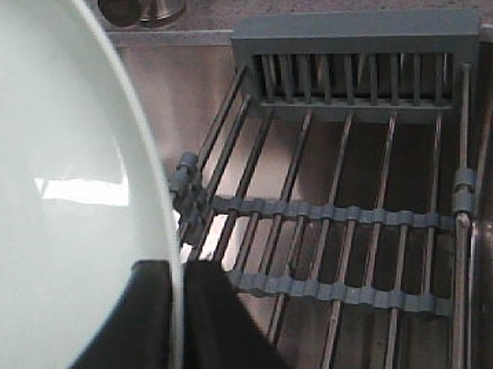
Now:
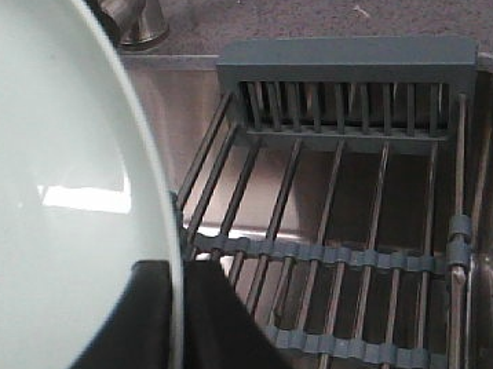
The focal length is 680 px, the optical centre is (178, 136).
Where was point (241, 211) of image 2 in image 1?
[255, 176]
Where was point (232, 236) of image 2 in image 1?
[247, 198]
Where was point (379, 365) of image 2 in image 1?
[388, 309]
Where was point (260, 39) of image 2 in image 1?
[273, 14]
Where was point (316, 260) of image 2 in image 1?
[327, 219]
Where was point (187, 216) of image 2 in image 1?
[205, 181]
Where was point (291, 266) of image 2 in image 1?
[304, 224]
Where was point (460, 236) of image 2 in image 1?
[465, 186]
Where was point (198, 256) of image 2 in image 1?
[216, 217]
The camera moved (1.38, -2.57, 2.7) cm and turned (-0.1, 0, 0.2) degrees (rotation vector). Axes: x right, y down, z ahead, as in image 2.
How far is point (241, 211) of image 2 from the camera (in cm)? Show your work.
In image 1: (255, 176)
Lens distortion: small
With the camera's turn undone = (255, 176) rotated by (0.1, 0, -0.2) degrees = (255, 175)
Parallax in y = 175 − 211 = -36 px
Pixels from centre = 175 − 136 = 39 px
Depth = (focal length × move down − pixels from centre × move ahead) / parallax = (680 × (-2.57) − 39 × 2.7) / (-36) = (-1747.6 − 105.3) / (-36) = -1852.9 / (-36) = 51.5 cm
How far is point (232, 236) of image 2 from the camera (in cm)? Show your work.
In image 1: (247, 198)
Lens distortion: small
With the camera's turn undone = (247, 198) rotated by (0.1, 0, -0.2) degrees = (247, 197)
Parallax in y = 197 − 236 = -39 px
Pixels from centre = 197 − 136 = 61 px
Depth = (focal length × move down − pixels from centre × move ahead) / parallax = (680 × (-2.57) − 61 × 2.7) / (-39) = (-1747.6 − 164.7) / (-39) = -1912.3 / (-39) = 49.0 cm
